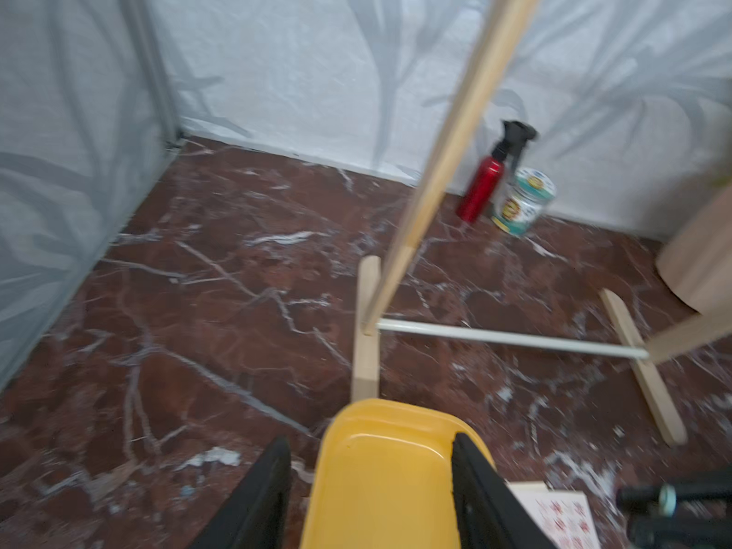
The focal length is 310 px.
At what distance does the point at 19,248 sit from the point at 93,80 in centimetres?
22.9

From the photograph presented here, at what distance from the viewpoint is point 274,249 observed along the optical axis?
462 millimetres

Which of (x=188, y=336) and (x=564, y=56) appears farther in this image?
(x=564, y=56)

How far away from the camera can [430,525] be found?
12.06 inches

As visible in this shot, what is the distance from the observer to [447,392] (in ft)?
1.274

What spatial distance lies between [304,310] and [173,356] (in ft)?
0.507

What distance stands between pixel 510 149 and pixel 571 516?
1.456 ft

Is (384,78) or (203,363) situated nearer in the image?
(203,363)

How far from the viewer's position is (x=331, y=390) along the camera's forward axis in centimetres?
36.3

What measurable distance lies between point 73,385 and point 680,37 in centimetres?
88.0

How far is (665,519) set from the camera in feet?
0.552

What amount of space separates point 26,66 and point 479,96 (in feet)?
1.580

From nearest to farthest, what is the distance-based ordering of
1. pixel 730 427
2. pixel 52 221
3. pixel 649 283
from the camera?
pixel 52 221, pixel 730 427, pixel 649 283

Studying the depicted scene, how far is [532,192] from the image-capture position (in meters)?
0.518

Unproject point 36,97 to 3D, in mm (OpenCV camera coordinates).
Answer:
(-377, -190, 358)

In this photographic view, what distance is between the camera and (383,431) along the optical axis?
0.340m

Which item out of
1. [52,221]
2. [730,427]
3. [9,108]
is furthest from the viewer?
[730,427]

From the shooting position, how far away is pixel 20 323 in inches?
15.02

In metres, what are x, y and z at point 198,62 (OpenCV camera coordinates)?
(-0.277, -0.328, 0.514)

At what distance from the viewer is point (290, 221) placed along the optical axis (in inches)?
19.59

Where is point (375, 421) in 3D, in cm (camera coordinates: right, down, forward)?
(1.0, 14.3, 32.5)

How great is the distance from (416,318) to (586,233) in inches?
17.46

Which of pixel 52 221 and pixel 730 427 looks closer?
pixel 52 221
